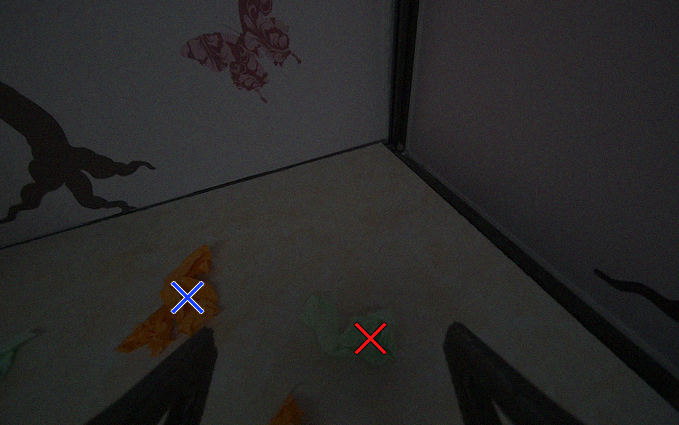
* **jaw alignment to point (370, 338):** 0.038m to the right and 0.105m down
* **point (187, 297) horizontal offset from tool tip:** 0.150m to the left
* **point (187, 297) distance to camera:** 0.256m
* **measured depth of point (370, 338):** 0.207m
